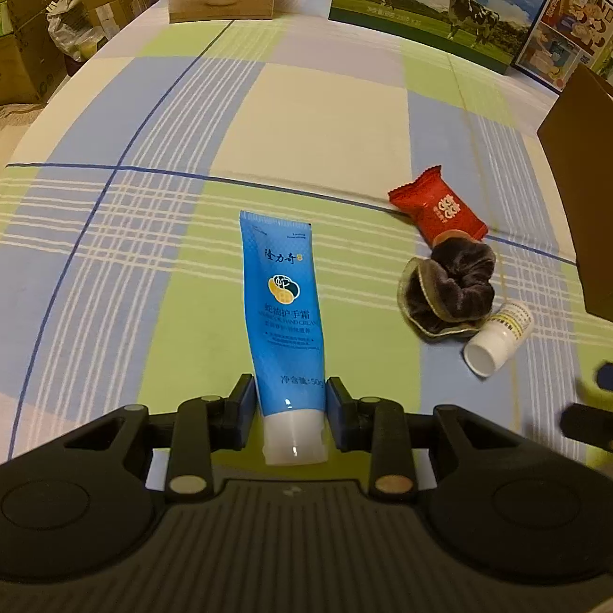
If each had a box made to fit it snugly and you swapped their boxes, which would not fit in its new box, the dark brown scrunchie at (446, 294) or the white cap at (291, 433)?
The dark brown scrunchie.
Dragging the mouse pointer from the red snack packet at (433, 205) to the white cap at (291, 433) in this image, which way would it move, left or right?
Left.
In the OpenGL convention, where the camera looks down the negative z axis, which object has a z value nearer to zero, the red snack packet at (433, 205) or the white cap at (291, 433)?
The white cap.
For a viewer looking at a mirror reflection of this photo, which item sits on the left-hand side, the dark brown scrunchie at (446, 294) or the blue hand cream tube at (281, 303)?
The dark brown scrunchie.
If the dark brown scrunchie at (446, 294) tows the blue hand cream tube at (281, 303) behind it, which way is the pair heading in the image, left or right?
Right.
